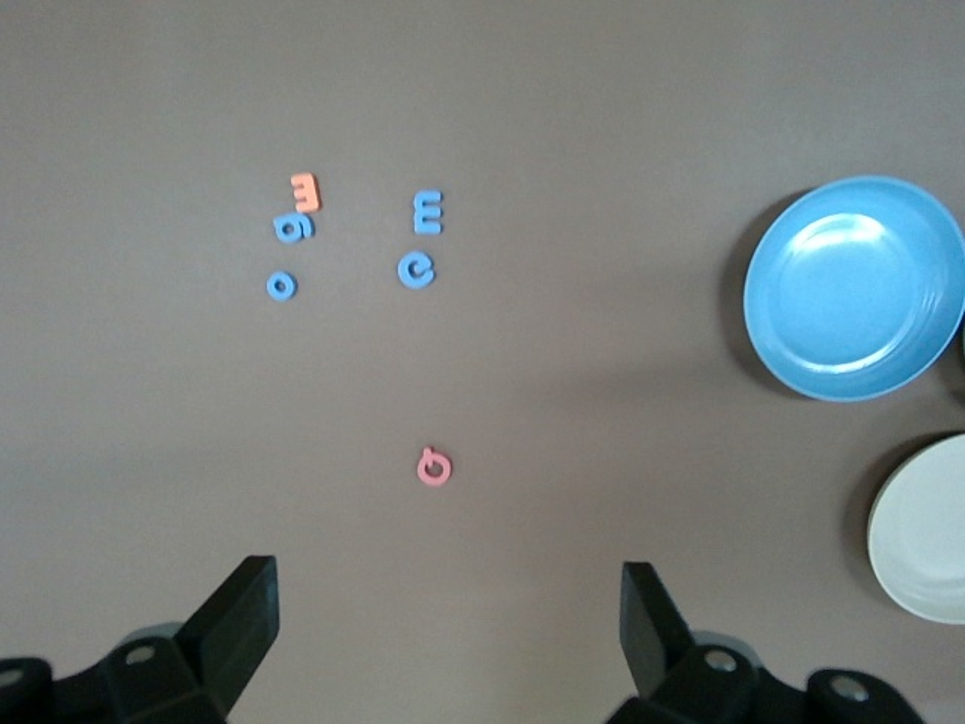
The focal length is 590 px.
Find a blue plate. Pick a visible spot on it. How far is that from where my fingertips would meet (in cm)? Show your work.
Where the fingertips would meet: pixel (450, 589), depth ~ 16.4 cm
Blue plate: pixel (855, 275), depth ~ 53.0 cm
Forward = object depth - fingertip depth = 53.0 - 16.4 = 36.6 cm
Right of the fingertips ~ 34.7 cm
Down from the fingertips ~ -14.7 cm
Total distance = sqrt(forward**2 + right**2 + down**2) = sqrt(36.6**2 + 34.7**2 + (-14.7)**2) = 52.5 cm
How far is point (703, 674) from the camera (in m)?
0.10
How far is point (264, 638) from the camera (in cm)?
14.4
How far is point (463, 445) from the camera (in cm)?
57.3
